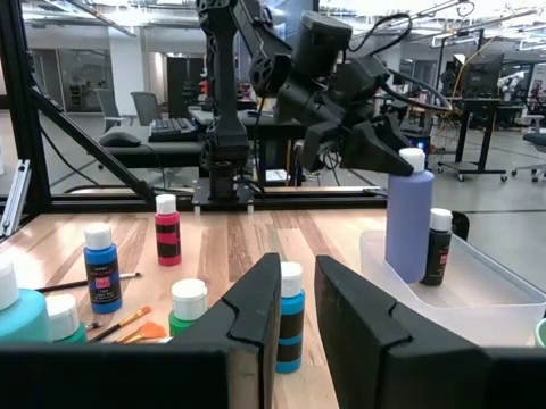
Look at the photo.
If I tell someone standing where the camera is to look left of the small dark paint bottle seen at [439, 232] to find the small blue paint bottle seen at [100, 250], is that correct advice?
Yes
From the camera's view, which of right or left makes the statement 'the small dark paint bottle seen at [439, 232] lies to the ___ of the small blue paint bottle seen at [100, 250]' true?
Right
